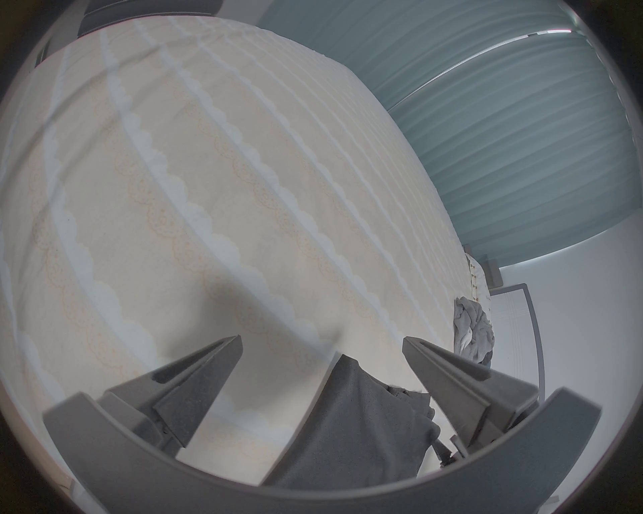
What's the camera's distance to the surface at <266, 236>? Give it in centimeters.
around 13.1 centimeters
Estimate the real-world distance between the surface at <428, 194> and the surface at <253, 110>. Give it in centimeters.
around 71.4 centimeters
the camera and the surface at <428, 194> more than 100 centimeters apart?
no
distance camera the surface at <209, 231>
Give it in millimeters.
around 104 millimeters
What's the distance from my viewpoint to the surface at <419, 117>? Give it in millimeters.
around 921 millimeters
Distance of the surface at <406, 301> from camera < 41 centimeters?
yes
